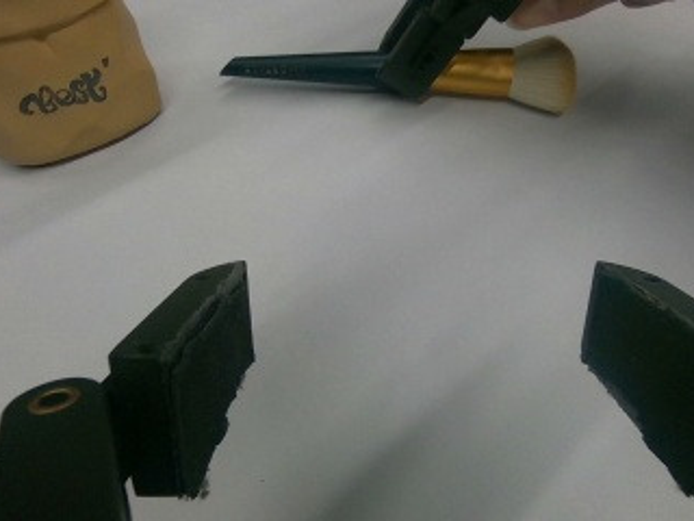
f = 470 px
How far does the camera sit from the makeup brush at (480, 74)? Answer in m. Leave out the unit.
0.231
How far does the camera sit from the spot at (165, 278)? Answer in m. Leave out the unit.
0.191
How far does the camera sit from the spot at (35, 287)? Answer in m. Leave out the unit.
0.191
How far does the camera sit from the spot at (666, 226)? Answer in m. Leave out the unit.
0.193
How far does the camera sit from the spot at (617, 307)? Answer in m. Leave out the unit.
0.085
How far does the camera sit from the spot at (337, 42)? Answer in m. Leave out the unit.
0.272
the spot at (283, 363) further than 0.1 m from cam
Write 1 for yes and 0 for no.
1
